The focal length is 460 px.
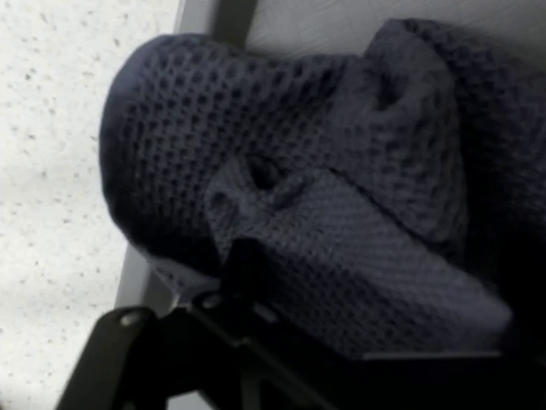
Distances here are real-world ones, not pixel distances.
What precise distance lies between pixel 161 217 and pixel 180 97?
0.041 metres

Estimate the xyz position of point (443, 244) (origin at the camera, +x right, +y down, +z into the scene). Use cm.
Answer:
(4.5, 1.0, 11.8)

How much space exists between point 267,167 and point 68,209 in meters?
0.103

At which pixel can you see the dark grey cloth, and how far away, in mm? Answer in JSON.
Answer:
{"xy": [401, 182], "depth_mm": 113}

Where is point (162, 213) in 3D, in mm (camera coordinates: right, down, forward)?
(-36, 3, 152)

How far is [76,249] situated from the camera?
8.18 inches

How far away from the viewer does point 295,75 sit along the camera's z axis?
0.126m

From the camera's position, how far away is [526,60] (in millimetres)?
146

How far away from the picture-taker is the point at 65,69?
0.172m

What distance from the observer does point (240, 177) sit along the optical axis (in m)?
0.140

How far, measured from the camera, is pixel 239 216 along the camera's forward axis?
0.472 feet

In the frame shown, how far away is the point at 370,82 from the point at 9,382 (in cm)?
24.8

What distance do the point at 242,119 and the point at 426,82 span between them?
53mm

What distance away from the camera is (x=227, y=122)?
135 mm

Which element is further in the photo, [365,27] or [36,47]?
[36,47]

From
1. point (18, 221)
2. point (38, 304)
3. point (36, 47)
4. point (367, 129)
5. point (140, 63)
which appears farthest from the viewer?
point (38, 304)

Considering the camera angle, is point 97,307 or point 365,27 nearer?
point 365,27

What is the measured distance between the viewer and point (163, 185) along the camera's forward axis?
0.483ft
